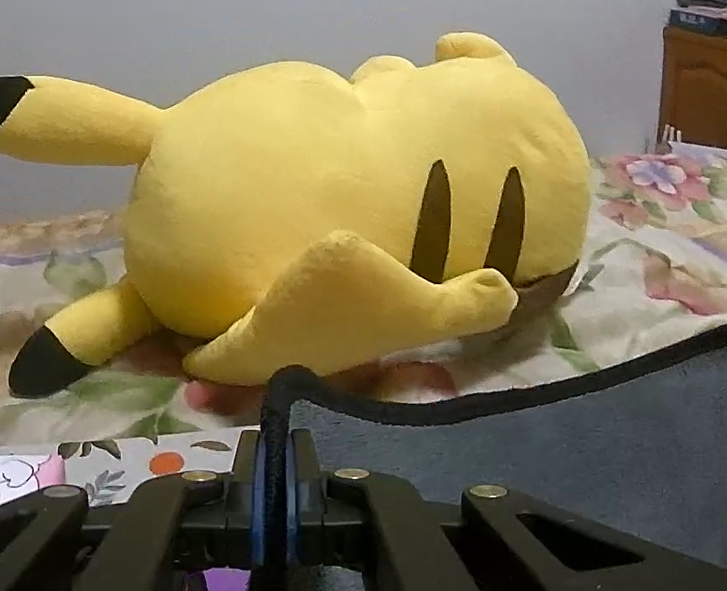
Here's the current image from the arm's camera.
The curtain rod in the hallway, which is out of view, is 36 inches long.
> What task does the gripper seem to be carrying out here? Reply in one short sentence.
The gripper seems to be holding and moving a dark grey cloth by its edge.
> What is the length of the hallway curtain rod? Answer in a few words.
36 inches
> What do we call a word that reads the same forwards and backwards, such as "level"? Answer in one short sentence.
It is called a palindrome.
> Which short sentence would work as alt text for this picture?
A gripper holds a dark grey cloth in front of a big yellow plush toy lying on a floral bedspread.
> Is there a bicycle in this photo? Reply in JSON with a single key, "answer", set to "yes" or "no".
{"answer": "no"}
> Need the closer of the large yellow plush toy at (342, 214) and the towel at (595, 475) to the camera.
It looks like the towel is nearer.
